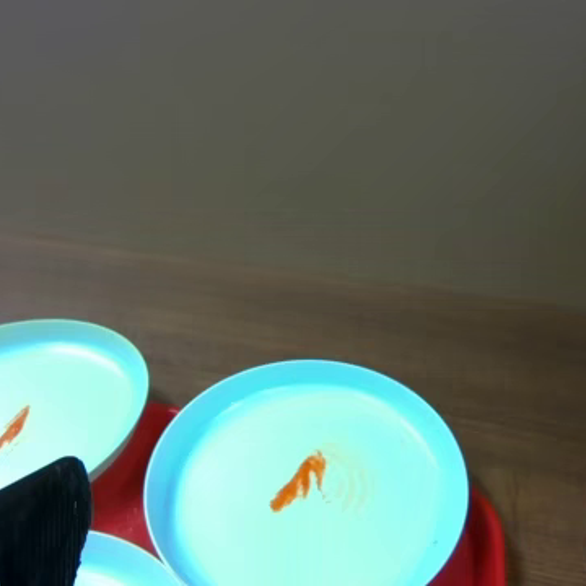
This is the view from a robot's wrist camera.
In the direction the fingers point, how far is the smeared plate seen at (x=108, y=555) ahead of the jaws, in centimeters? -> Approx. 11.1 cm.
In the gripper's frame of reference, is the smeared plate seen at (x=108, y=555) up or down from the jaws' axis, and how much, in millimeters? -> Go 158 mm down.
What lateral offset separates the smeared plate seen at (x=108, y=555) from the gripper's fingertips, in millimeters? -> Should be 118 mm to the left.
